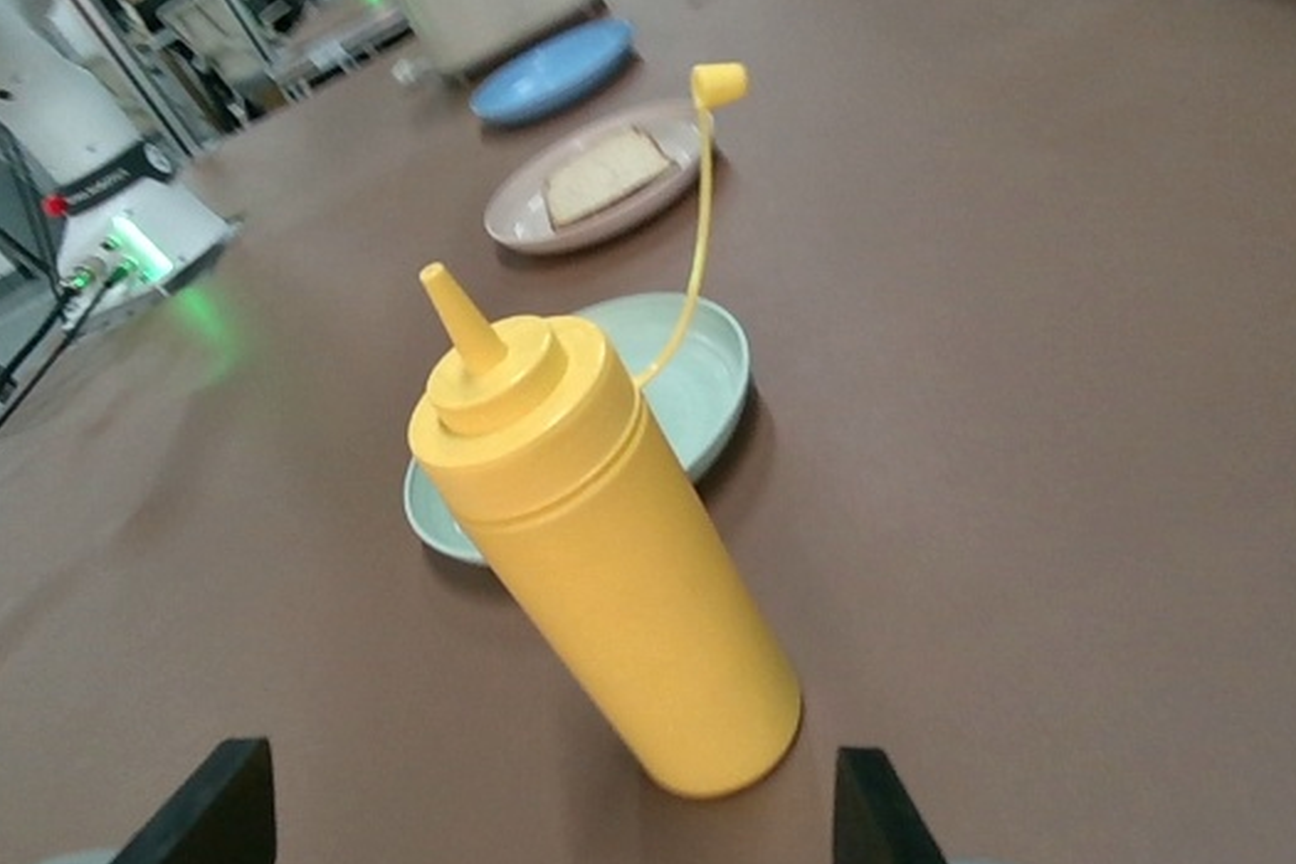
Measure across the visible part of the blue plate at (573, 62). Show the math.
Actual span ≈ 18.9 cm
Edge pixels: (477, 113), (633, 34)
Apparent span = √((633 - 477)² + (113 - 34)²) = 175 px
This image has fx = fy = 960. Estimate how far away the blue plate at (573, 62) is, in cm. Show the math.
Distance from the camera = focal length · actual span / apparent span = 960 · 18.9 / 175 = 103.7 cm
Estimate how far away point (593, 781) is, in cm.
35.1
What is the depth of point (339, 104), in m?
1.544
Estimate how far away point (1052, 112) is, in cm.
57.3
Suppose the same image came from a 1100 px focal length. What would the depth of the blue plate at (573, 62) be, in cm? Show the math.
Distance from the camera = focal length · actual span / apparent span = 1100 · 18.9 / 175 = 118.8 cm
